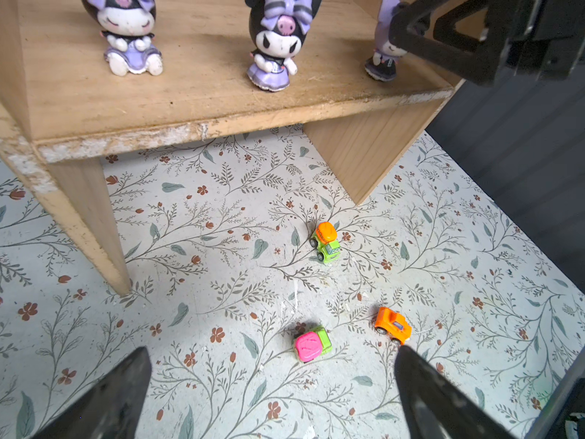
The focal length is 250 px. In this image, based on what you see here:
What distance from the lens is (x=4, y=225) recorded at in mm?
265

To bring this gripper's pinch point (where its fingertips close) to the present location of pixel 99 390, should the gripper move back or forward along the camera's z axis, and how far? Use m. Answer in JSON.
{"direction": "back", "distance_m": 0.027}

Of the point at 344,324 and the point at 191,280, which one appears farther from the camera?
the point at 344,324

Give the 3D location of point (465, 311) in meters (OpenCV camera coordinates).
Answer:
(0.271, 0.137, 0.414)

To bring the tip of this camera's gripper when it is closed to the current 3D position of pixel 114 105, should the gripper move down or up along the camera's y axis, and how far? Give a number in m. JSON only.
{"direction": "up", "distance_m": 0.112}

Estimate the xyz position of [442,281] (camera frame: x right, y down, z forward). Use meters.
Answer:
(0.247, 0.097, 0.432)

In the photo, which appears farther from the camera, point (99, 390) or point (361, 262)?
point (361, 262)

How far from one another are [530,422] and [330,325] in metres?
0.290

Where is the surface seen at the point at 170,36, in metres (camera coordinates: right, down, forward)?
(-0.095, -0.132, 0.183)

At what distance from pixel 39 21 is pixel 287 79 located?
168 mm

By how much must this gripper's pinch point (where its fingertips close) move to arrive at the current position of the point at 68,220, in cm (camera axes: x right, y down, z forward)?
(-13.8, -5.0, 5.5)

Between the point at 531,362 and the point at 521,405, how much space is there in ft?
0.238

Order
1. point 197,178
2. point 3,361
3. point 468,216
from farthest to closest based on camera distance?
1. point 468,216
2. point 197,178
3. point 3,361

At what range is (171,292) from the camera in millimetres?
290

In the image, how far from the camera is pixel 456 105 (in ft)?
2.140

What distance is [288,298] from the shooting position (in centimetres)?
33.3

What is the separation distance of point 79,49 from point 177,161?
24.8 centimetres

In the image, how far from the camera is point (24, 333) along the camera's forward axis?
0.225m

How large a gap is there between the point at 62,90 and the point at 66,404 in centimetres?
25.8

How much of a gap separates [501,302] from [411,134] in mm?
323

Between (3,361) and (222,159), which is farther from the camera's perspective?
(222,159)

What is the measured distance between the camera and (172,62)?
167 mm

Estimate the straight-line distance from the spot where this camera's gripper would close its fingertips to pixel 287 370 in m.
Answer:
0.226

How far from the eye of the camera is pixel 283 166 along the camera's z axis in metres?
0.455

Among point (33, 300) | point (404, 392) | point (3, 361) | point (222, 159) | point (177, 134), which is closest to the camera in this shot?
point (404, 392)

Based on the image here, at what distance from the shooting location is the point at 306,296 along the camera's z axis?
1.126 feet

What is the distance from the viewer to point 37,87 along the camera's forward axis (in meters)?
0.122
